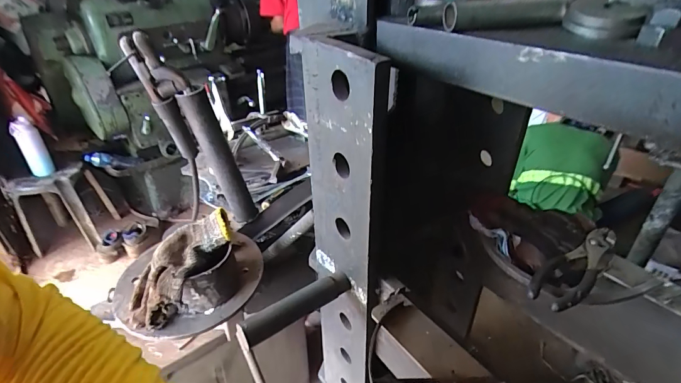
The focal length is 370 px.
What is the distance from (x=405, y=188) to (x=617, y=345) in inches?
17.85

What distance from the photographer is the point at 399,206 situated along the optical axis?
2.891 feet

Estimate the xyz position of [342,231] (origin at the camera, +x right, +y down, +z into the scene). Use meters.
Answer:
(0.003, 0.054, 0.500)

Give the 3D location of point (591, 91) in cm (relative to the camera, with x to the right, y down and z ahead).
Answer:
(18.5, -7.3, 27.3)

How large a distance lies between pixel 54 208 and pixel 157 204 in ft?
1.581

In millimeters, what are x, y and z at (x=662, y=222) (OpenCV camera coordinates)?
(816, 79, 939)

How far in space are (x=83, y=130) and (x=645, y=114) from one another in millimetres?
2515

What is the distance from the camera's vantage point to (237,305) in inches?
23.07

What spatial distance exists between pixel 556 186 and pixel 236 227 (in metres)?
1.304

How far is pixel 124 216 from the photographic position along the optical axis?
2204mm

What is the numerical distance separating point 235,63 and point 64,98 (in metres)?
0.924

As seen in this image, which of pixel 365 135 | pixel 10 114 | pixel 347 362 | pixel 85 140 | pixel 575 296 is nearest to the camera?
pixel 365 135

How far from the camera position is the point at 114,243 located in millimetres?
1874

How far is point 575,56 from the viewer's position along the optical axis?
27.4cm

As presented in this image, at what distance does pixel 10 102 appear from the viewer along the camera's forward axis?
1844mm

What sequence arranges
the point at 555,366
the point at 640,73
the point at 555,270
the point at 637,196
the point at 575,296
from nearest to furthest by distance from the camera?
the point at 640,73, the point at 575,296, the point at 555,270, the point at 555,366, the point at 637,196

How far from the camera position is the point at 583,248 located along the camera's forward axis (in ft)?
1.627

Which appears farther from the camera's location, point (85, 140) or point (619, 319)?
point (85, 140)

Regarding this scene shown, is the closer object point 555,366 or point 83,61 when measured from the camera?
point 555,366

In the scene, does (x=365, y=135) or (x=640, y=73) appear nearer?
(x=640, y=73)

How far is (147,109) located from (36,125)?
639 mm

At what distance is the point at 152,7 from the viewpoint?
5.367 feet

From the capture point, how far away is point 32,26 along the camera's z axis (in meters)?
1.711
